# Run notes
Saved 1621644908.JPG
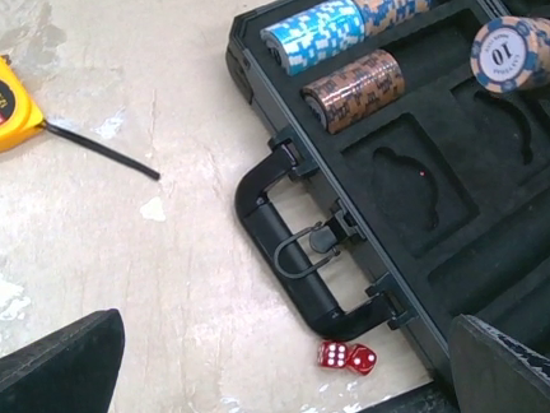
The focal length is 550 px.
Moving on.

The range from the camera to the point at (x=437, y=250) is 14.6 inches.
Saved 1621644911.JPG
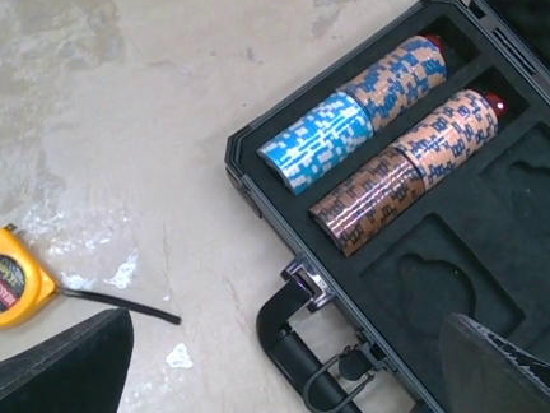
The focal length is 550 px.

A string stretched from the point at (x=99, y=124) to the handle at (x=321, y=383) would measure 9.7 inches.
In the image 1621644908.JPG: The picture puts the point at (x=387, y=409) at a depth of 15.2 inches.
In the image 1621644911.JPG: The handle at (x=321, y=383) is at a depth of 14.0 inches.
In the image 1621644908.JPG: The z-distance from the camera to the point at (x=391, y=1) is 16.1 inches.
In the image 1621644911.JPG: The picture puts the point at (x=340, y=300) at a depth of 13.4 inches.
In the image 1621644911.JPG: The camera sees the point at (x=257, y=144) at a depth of 14.3 inches.
